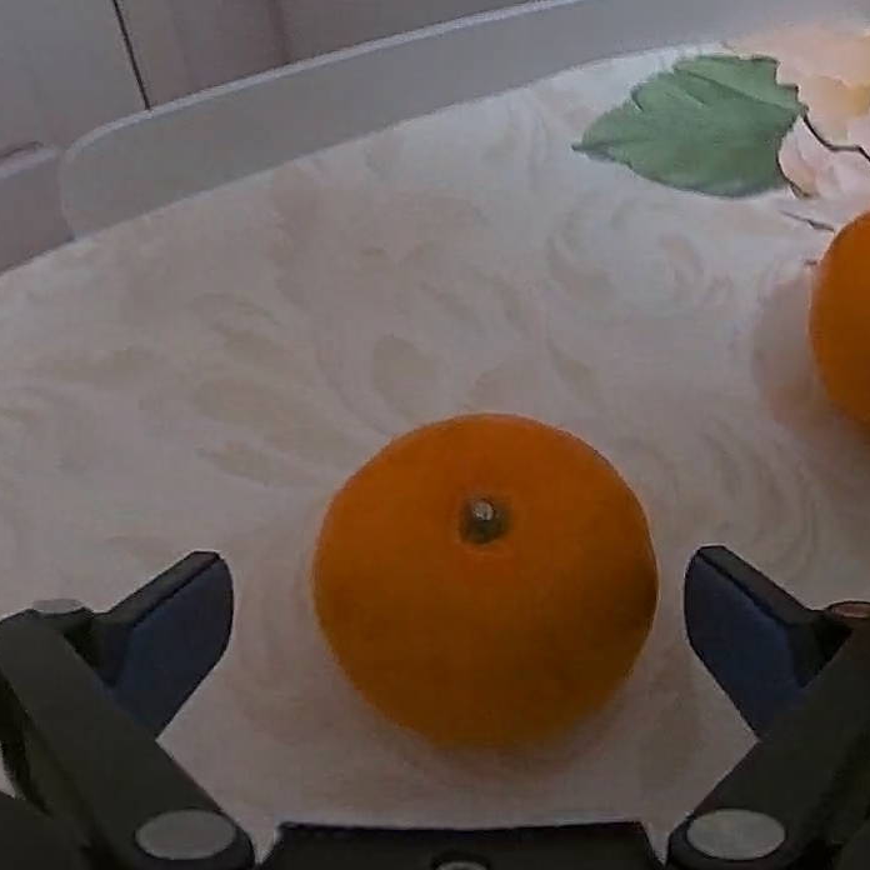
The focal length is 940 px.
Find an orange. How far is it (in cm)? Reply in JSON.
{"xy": [484, 564], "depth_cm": 13.8}
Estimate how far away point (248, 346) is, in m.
0.217
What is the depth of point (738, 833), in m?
0.060
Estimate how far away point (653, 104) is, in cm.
25.4
